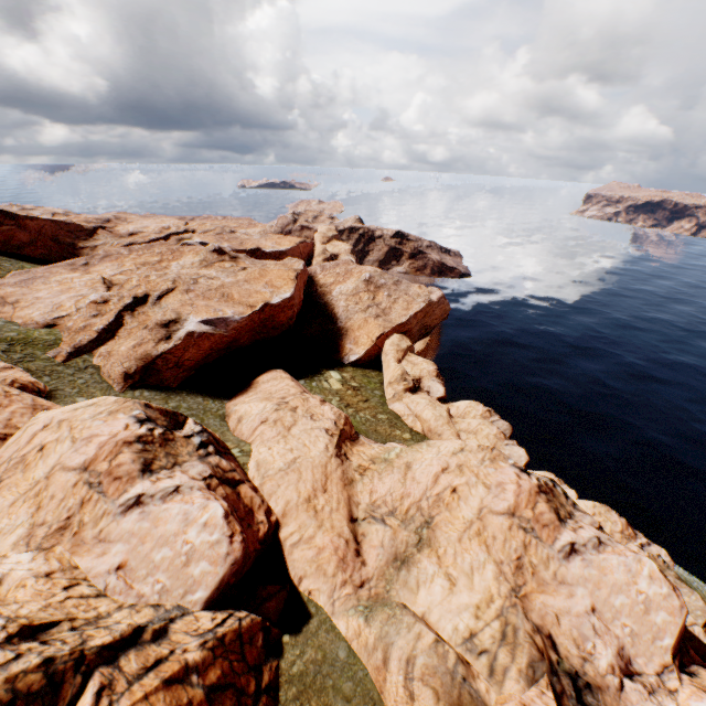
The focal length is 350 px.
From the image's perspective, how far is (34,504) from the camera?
1867 centimetres

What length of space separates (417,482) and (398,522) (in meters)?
3.06

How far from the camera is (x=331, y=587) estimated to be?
19953mm

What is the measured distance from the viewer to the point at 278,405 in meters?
31.8

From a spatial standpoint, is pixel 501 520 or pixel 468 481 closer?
pixel 501 520

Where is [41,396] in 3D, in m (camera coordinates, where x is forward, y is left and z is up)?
(29.09, 25.68, -3.59)

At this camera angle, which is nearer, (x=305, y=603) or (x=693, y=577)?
(x=305, y=603)

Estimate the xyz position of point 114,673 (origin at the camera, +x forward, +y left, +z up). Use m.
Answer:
(11.59, 7.84, -10.52)

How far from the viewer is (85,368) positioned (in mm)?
33844

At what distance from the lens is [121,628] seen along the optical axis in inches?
518

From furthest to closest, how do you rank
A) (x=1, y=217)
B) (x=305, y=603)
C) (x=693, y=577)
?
(x=1, y=217)
(x=693, y=577)
(x=305, y=603)

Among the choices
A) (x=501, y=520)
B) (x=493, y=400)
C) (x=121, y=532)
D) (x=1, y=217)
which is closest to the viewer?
(x=121, y=532)

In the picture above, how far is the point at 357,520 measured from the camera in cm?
2422

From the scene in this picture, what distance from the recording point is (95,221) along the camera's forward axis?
241 ft

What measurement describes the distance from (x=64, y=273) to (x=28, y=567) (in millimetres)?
46445

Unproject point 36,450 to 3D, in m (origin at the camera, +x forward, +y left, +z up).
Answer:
(20.69, 18.52, -5.72)

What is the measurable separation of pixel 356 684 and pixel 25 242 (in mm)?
76379

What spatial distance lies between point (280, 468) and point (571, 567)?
19.3 m

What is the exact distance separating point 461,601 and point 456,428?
64.7 feet

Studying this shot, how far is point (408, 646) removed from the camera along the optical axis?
55.0 ft

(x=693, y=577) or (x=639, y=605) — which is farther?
(x=693, y=577)

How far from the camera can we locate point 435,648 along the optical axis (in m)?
16.6

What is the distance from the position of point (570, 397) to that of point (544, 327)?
75.1ft
